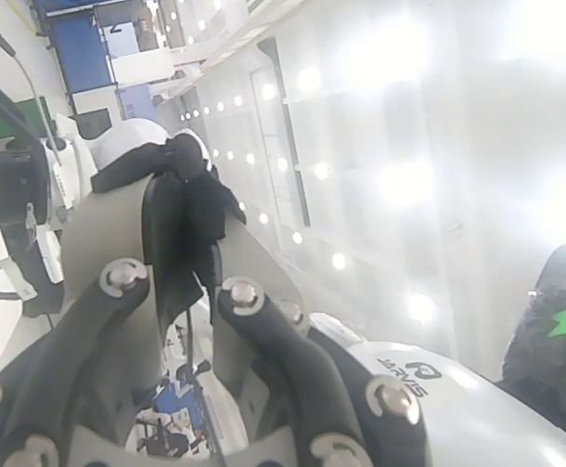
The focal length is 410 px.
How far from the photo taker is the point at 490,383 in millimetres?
544

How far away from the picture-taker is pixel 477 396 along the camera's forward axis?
0.507m

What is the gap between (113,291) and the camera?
8.7 centimetres

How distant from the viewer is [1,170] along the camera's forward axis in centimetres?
25.1

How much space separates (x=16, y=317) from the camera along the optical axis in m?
0.739

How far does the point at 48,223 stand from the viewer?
0.283m
